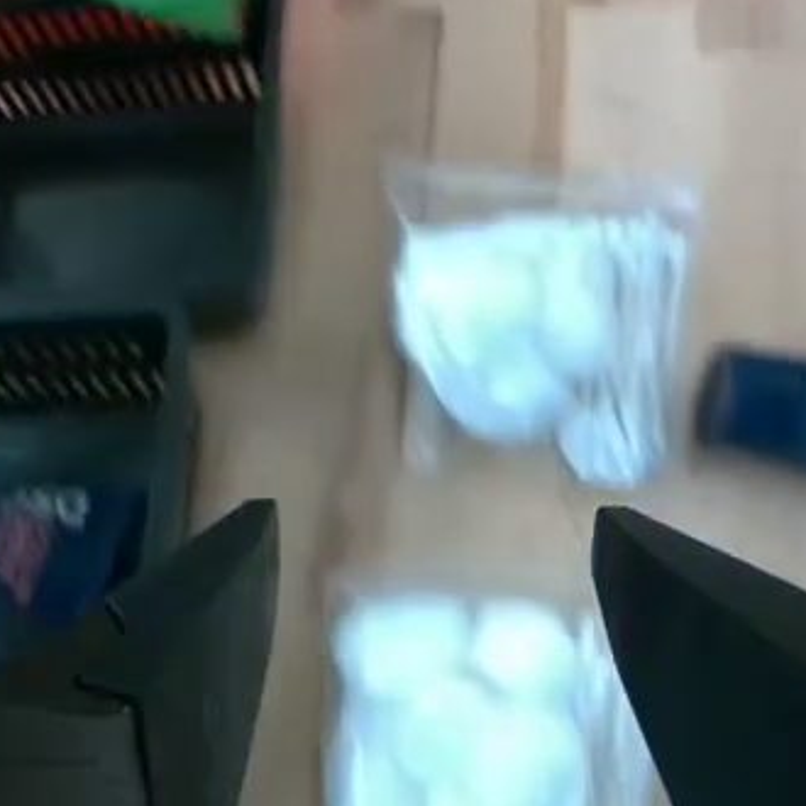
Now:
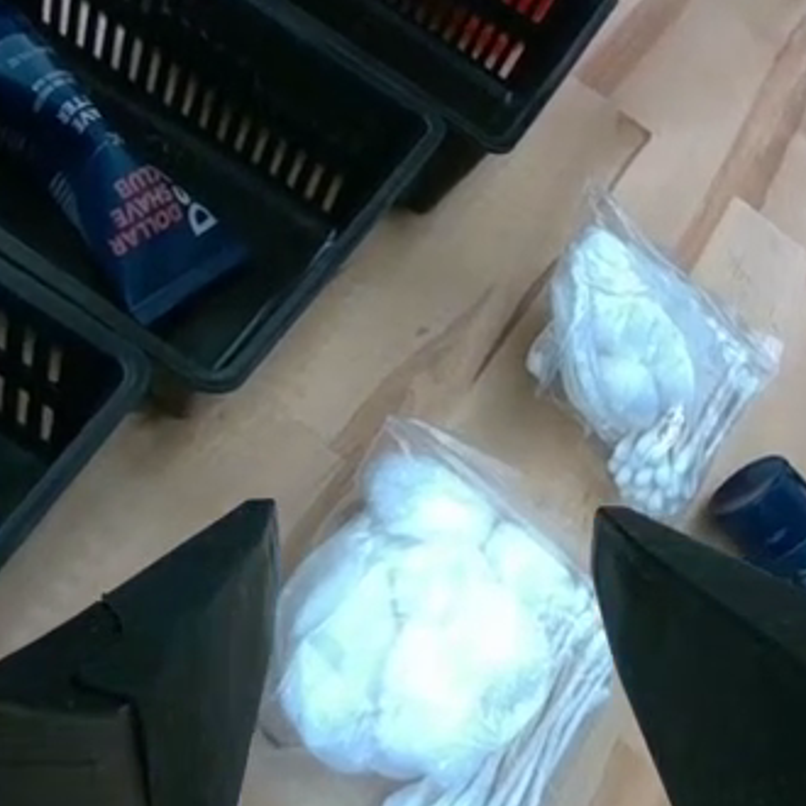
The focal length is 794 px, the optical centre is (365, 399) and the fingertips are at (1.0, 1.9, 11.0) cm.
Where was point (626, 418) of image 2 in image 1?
[543, 424]
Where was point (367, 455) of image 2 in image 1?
[326, 633]
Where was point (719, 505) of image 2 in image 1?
[703, 425]
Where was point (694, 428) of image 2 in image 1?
[628, 362]
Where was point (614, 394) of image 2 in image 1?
[516, 413]
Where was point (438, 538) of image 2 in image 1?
[422, 684]
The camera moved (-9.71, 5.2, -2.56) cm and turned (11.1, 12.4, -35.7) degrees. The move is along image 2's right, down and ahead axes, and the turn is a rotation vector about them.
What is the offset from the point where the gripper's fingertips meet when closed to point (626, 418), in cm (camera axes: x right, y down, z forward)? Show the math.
In image 1: (543, 424)
Lens distortion: small
With the camera's turn undone = (543, 424) rotated by (-11.1, -12.4, 35.7) degrees = (286, 619)
Disparity in x = 286 - 626 = -340 px
Pixels from centre = 286 - 365 = -79 px
Depth = (focal length * move right - pixels from centre * move ahead) / disparity = (794 * (-9.71) - (-79) * (-2.56)) / (-340) = (-7709.74 - 202.24) / (-340) = -7911.98 / (-340) = 23.3 cm
Right of the camera = (x - centre x) * depth / focal length = (626 - 365) * 23.3 / 794 = 7.7 cm
Down from the camera = (y - centre y) * depth / focal length = (418 - 399) * 23.3 / 794 = 0.6 cm
Offset = (right, down, depth) - fingertips = (7.7, 0.6, 23.3) - (1.0, 1.9, 11.0) = (6.7, -1.3, 12.3) cm
Is that point where the fingertips would close? no
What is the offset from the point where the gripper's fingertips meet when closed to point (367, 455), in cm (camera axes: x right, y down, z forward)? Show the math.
In image 1: (326, 633)
Lens distortion: small
With the camera's turn undone = (326, 633) rotated by (-11.1, -12.4, 35.7) degrees = (-50, 687)
Disparity in x = -50 - 367 = -417 px
Pixels from centre = -50 - 365 = -415 px
Depth = (focal length * move right - pixels from centre * move ahead) / disparity = (794 * (-9.71) - (-415) * (-2.56)) / (-417) = (-7709.74 - 1062.4) / (-417) = -8772.14 / (-417) = 21.0 cm
Right of the camera = (x - centre x) * depth / focal length = (367 - 365) * 21.0 / 794 = 0.1 cm
Down from the camera = (y - centre y) * depth / focal length = (455 - 399) * 21.0 / 794 = 1.5 cm
Offset = (right, down, depth) - fingertips = (0.1, 1.5, 21.0) - (1.0, 1.9, 11.0) = (-0.9, -0.4, 10.0) cm
Is that point where the fingertips would close? no
